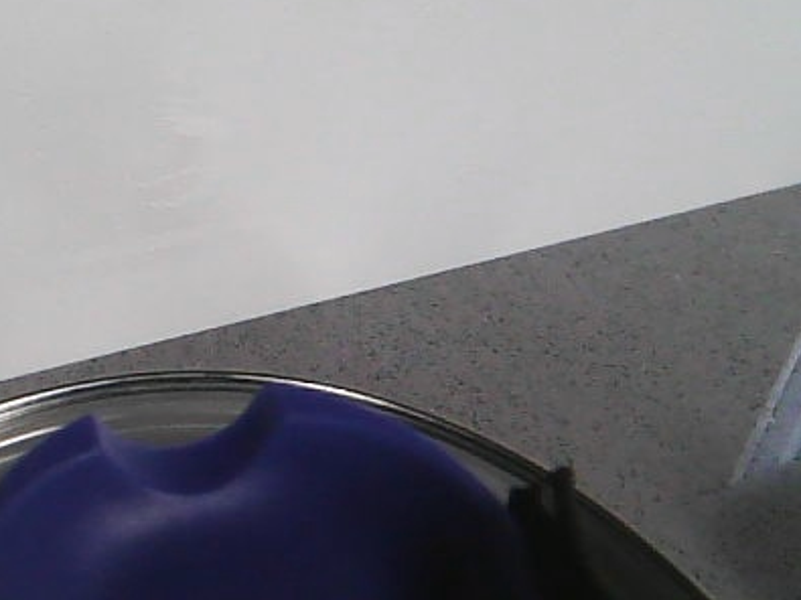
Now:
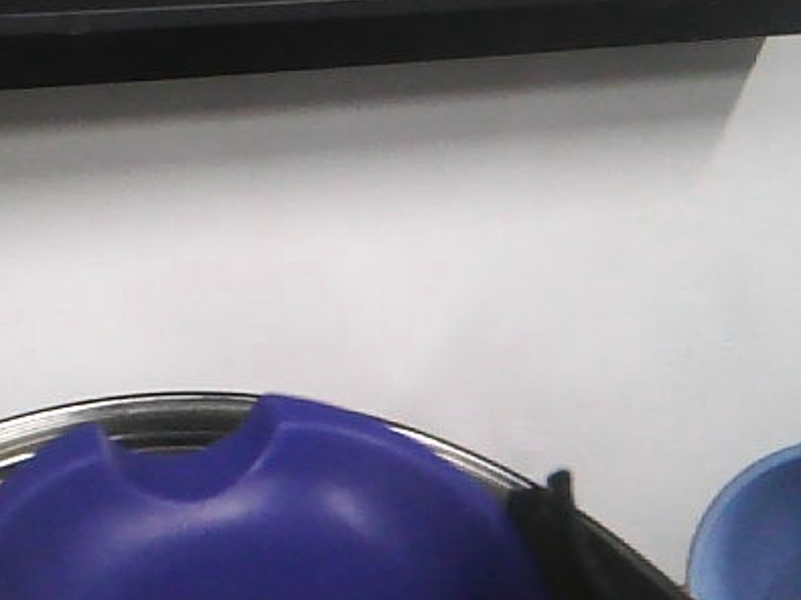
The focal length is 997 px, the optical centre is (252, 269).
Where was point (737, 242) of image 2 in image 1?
out of view
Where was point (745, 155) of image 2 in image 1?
out of view
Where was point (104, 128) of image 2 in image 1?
out of view
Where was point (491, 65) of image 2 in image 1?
out of view
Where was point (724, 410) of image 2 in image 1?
[420, 87]
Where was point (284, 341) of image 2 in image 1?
out of view
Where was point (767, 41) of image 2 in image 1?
out of view
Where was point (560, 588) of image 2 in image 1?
on the gripper
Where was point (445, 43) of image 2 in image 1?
out of view
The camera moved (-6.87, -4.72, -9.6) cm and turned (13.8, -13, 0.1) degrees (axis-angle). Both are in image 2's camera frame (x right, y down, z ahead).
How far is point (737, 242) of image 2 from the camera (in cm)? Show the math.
Match in image 1: out of view, so can't triangulate
Depth by eye ≈ 47.9 cm
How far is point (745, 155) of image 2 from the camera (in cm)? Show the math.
Match in image 1: out of view, so can't triangulate
Depth by eye ≈ 46.5 cm
